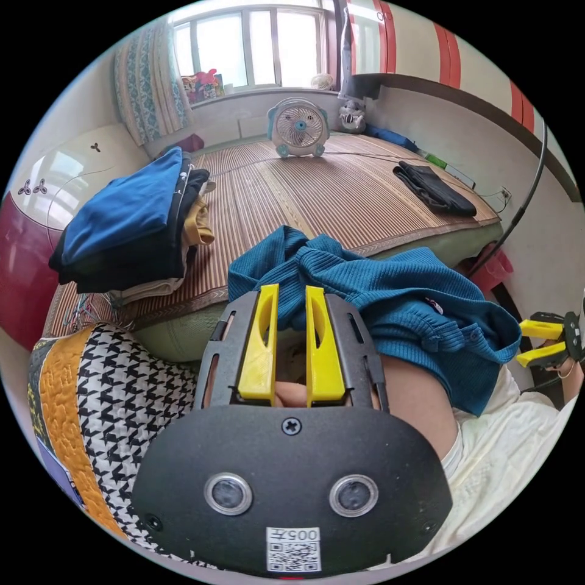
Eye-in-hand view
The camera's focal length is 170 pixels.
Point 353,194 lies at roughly 50 cm from the camera.
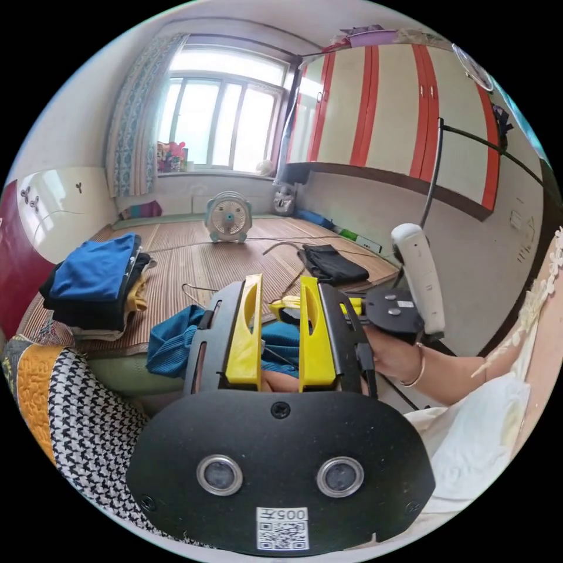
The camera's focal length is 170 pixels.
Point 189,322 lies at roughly 45 cm from the camera.
